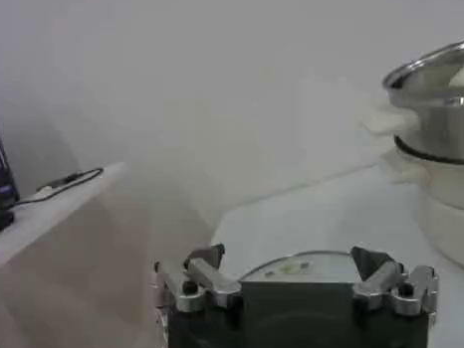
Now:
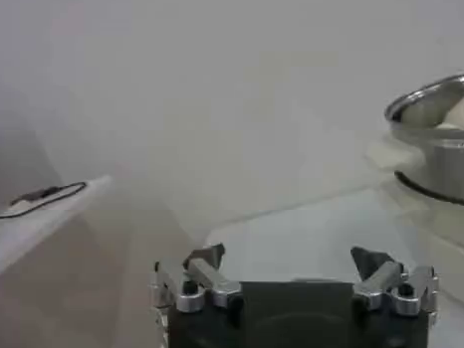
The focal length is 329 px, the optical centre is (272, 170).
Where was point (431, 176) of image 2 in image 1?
[427, 138]
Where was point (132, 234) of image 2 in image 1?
[149, 219]
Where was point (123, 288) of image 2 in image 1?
[144, 272]
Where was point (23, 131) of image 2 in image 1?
[42, 124]
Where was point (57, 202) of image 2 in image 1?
[75, 187]
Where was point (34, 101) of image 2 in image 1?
[50, 94]
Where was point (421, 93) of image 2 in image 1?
[422, 63]
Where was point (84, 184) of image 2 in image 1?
[100, 170]
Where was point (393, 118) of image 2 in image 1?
[392, 86]
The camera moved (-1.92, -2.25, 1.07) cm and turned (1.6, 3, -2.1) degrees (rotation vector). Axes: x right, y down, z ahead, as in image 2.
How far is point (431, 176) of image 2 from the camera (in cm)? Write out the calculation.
Same point in image 1: (427, 138)
Lens distortion: small
With the camera's turn undone = (427, 138) rotated by (-1.6, -3, 2.1) degrees = (407, 153)
Disparity in x = 407 − 431 = -24 px
Pixels from centre = 407 − 272 = 135 px
Depth = (focal length × move right − pixels from centre × move ahead) ÷ disparity = (329 × (-1.92) − 135 × 1.07) ÷ (-24) = (-631.68 − 144.45) ÷ (-24) = -776.13 ÷ (-24) = 32.3 cm
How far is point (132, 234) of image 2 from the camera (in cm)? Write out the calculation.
Same point in image 1: (149, 219)
Lens distortion: small
With the camera's turn undone = (149, 219) rotated by (-1.6, -3, 2.1) degrees = (126, 225)
Disparity in y = 225 − 234 = -9 px, too small to triangulate
Depth by eye ≈ 82.1 cm
